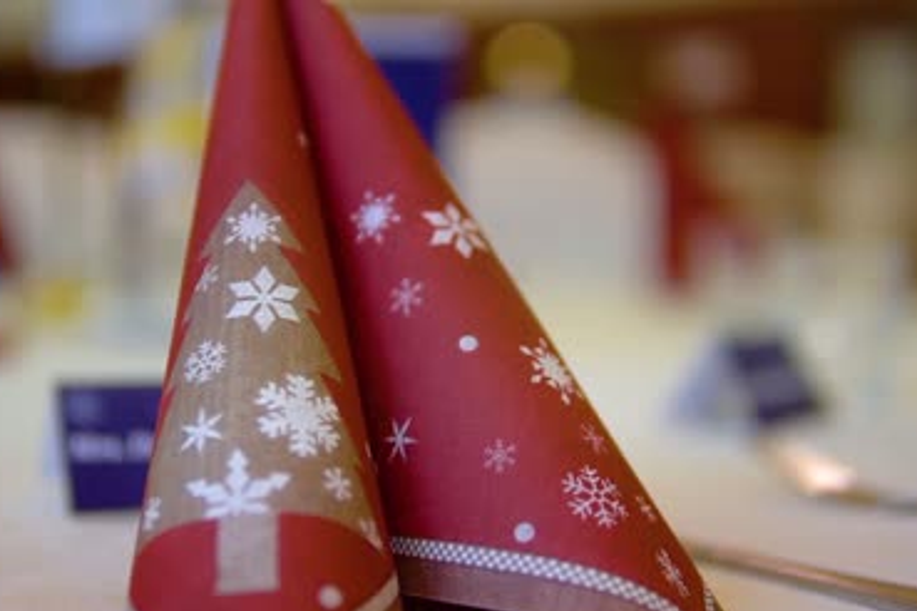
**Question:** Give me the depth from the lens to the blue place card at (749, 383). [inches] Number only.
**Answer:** 39.4

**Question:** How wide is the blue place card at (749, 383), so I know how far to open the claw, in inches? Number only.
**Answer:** 3.1

